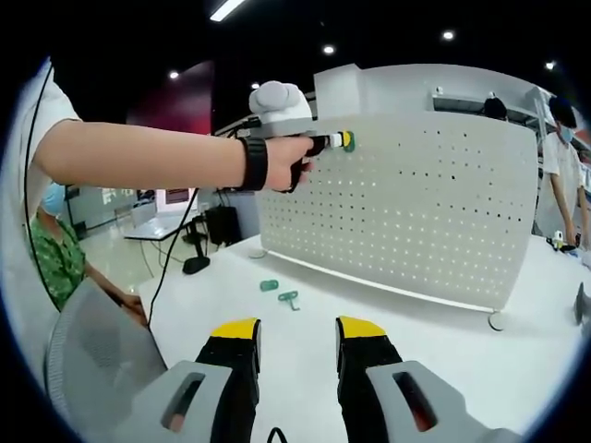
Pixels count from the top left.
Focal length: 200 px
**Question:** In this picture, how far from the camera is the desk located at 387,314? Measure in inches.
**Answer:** 12.8

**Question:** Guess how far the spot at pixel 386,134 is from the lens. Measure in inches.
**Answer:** 12.0

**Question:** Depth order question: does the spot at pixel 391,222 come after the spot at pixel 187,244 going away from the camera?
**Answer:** No.

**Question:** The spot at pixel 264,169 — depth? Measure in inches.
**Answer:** 7.7

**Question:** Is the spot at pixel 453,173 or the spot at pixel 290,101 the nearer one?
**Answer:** spot at pixel 290,101

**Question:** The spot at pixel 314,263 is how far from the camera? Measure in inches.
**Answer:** 20.5

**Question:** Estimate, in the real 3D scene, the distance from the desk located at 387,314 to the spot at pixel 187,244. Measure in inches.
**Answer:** 126.5

